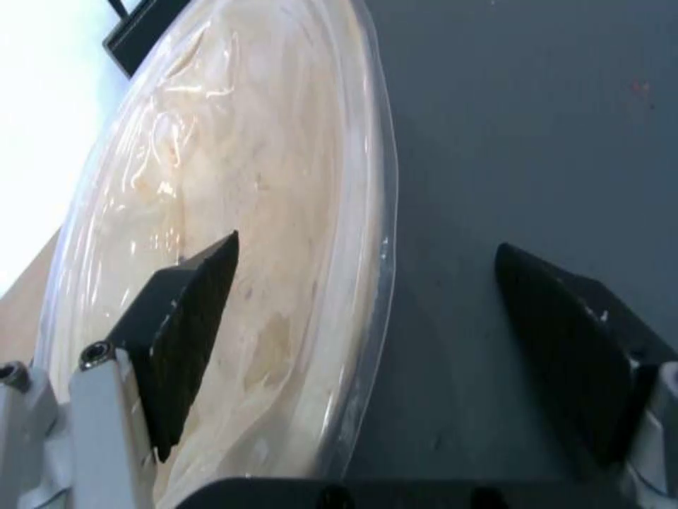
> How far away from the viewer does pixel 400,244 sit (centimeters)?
In this image, the depth of pixel 400,244 is roughly 15.8 cm.
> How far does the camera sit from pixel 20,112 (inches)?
In this image, the depth of pixel 20,112 is roughly 18.7 in.
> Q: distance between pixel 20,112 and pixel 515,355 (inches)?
A straight line from pixel 20,112 to pixel 515,355 would be 25.4 in long.
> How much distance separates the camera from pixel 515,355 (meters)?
The range from the camera to pixel 515,355 is 0.112 m.
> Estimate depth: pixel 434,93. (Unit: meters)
From where the picture was taken, pixel 434,93 is about 0.195 m away.
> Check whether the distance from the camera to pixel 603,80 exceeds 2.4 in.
Yes
